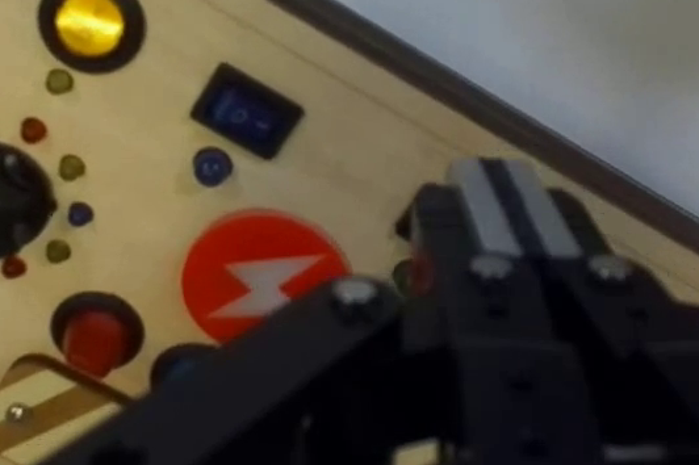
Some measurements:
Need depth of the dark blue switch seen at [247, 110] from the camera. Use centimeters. 20.7 centimeters
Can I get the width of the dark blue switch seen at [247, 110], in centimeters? 2.1 centimeters
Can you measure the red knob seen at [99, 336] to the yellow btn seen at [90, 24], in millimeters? 74 millimeters
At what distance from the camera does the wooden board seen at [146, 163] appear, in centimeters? 21.4 centimeters
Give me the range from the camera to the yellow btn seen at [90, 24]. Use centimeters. 20.0 centimeters
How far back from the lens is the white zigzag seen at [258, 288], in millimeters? 223 millimeters
